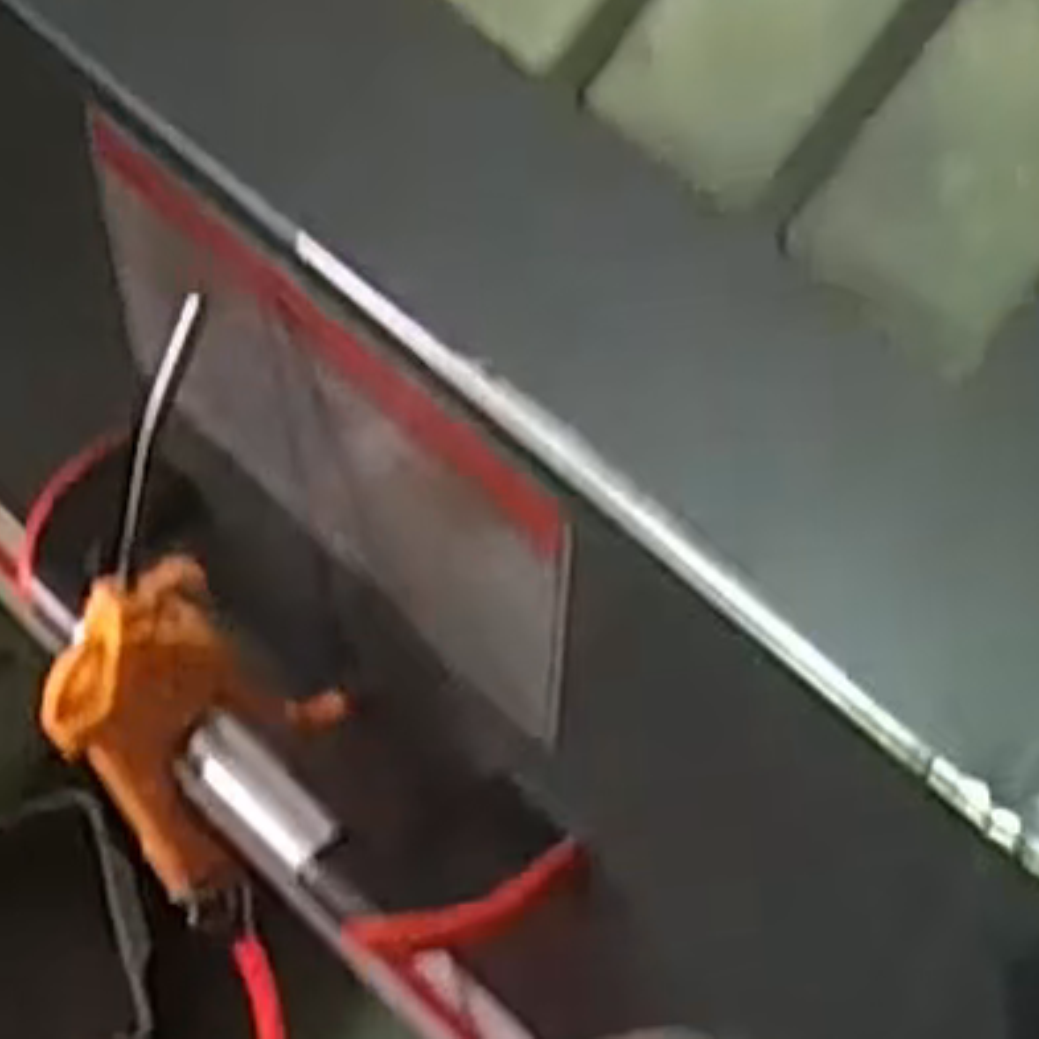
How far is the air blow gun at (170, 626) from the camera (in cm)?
61.7
